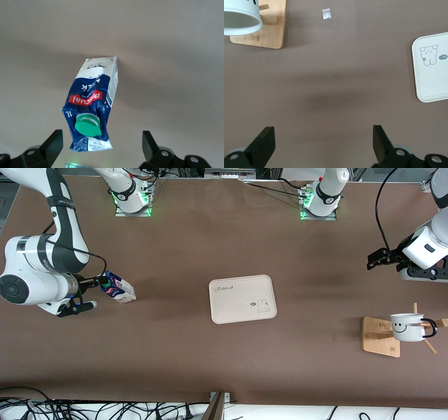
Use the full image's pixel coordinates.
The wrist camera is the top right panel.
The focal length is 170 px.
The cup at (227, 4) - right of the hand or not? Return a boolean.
false
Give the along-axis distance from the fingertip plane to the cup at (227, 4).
Estimated 7.3 cm.
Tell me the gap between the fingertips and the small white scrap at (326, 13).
41.7 cm.
